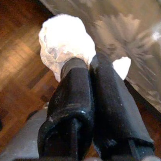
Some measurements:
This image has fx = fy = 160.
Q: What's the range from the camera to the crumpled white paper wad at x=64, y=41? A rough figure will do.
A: 9 cm
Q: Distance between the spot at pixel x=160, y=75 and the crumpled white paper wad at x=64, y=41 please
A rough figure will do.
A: 34 cm
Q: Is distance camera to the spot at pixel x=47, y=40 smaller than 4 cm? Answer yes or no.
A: no
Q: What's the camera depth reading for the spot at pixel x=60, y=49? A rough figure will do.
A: 9 cm
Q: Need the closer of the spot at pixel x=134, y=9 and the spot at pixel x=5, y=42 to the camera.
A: the spot at pixel x=134, y=9
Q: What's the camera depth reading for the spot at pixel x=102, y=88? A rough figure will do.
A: 6 cm
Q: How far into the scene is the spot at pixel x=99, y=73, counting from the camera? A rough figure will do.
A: 7 cm
